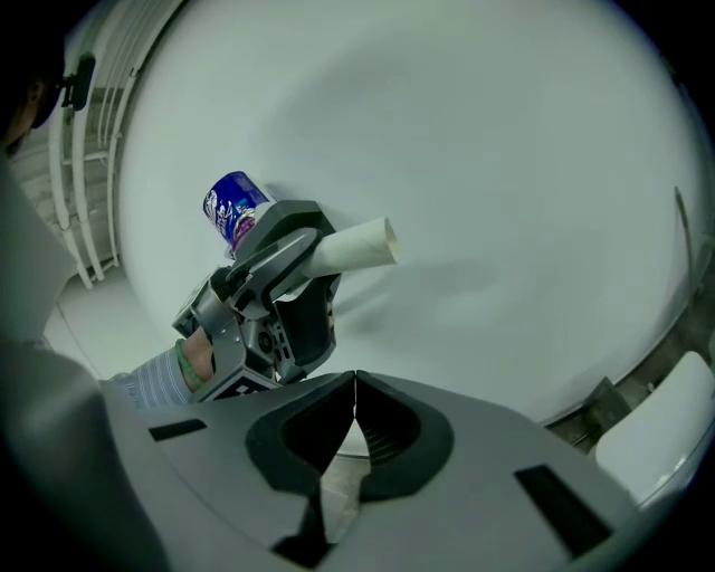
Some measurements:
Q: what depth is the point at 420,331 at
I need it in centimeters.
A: Depth: 29.4 centimeters.
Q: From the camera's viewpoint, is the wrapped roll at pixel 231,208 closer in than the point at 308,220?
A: yes
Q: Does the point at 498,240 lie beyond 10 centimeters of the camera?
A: yes
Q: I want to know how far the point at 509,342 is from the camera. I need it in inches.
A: 10.0 inches.
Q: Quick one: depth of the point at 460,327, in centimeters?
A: Estimated at 26.9 centimeters.
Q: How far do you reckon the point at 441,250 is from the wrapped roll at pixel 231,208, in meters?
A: Close to 0.296 meters.
